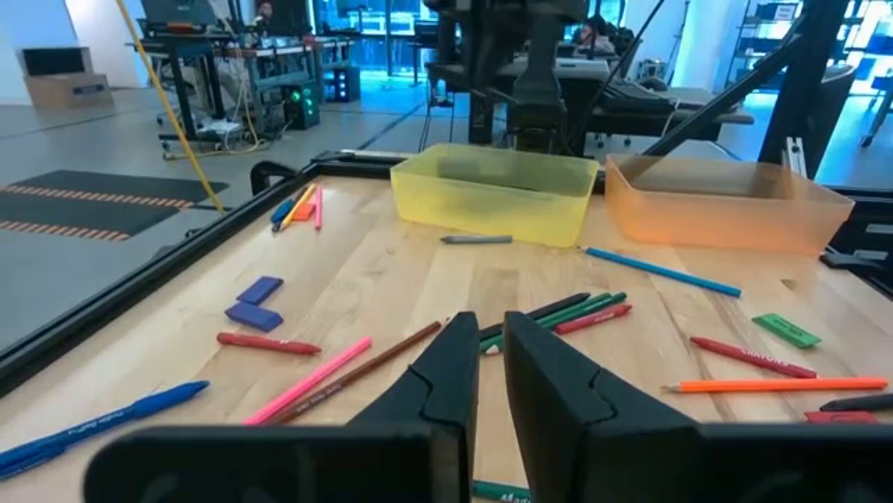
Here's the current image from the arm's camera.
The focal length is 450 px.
Is the grey pen still farther away than 90 cm along the line the tool tip is pointing?
a: Yes
b: No
b: No
Is the pink pencil at [296, 391] still farther away than 40 cm along the line the tool tip is pointing?
a: Yes
b: No
b: No
Is the blue eraser at [249, 315] still farther away than 11 cm along the line the tool tip is pointing?
a: Yes
b: No
a: Yes
Which way is the blue eraser at [249, 315], left or right of the gripper jaws?
a: right
b: left
b: left
